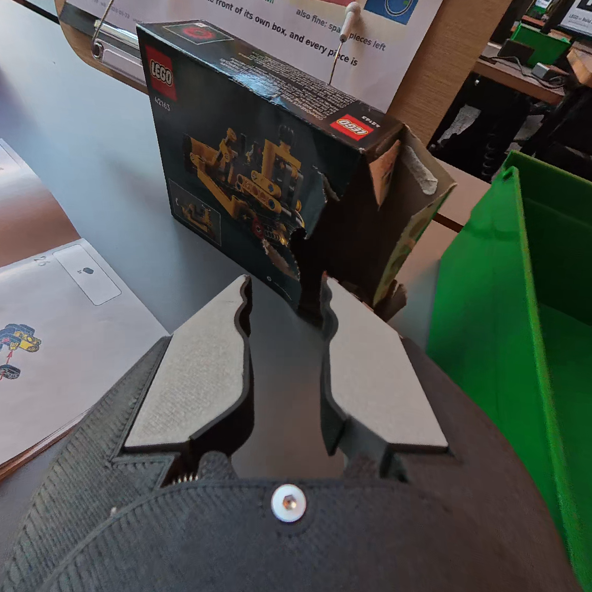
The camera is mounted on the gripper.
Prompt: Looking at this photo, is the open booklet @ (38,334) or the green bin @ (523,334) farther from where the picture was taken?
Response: My answer is the open booklet.

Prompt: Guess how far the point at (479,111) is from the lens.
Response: Depth: 154.2 cm.

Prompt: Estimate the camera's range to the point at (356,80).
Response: Depth: 21.1 cm.

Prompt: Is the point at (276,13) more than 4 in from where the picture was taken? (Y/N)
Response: Y

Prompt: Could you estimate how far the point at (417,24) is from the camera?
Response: Looks like 19.5 cm.

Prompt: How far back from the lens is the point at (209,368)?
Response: 8.0 cm or so.

